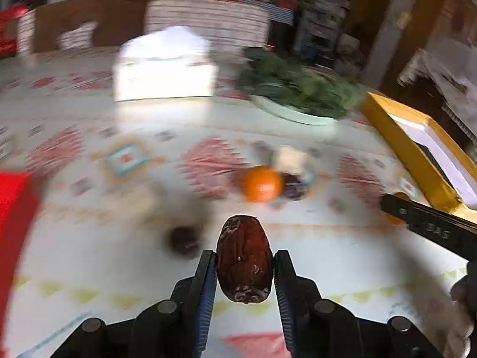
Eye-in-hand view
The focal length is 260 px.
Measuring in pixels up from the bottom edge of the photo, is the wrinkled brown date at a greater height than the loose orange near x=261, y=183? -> no
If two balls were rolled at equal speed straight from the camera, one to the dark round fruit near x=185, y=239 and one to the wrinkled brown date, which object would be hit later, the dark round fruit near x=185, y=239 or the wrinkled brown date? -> the dark round fruit
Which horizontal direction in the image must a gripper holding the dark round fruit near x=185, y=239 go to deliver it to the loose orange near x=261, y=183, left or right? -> right
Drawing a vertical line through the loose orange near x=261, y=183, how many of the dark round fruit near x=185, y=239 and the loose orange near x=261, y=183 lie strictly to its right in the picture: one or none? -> none
